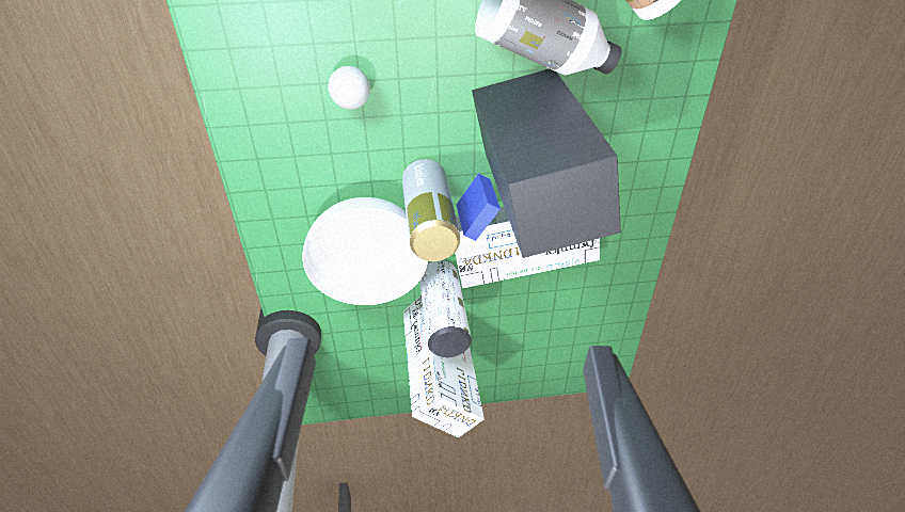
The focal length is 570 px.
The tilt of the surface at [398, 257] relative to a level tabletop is 47 deg.
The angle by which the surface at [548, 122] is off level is 90 deg.
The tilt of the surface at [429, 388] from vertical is 0 deg.
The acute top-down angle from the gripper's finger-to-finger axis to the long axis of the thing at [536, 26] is 24 deg.
